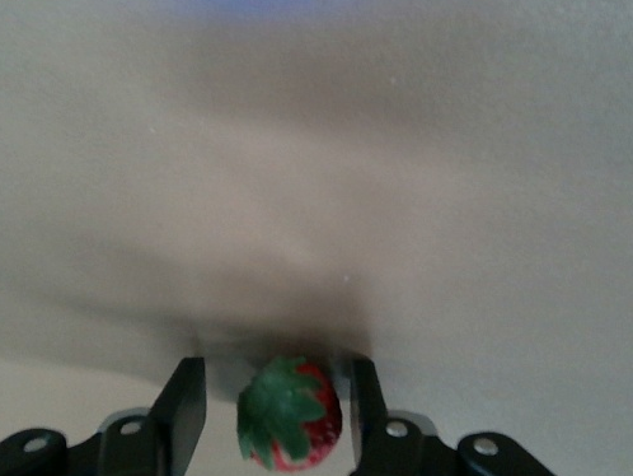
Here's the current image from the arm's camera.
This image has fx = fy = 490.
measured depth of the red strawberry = 13.5 centimeters.
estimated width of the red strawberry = 3.0 centimeters.
